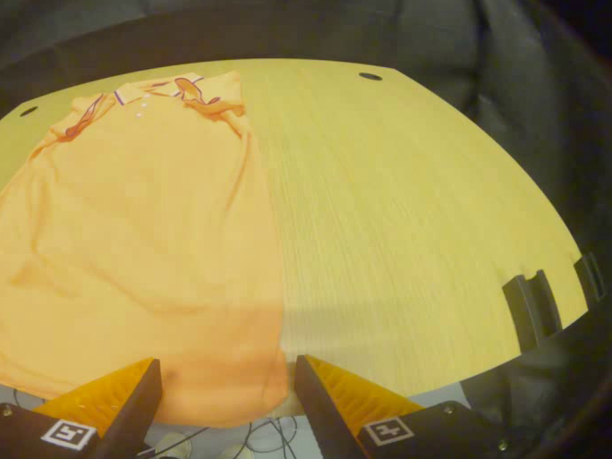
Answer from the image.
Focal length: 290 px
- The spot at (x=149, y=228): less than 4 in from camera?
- No.
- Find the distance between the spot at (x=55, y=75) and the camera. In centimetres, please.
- About 44.2 cm.
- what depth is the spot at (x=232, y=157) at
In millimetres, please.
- About 273 mm.
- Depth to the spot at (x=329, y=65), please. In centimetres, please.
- About 59.3 cm.
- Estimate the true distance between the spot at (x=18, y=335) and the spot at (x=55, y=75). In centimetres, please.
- About 81.3 cm.
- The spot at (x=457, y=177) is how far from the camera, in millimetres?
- About 302 mm.
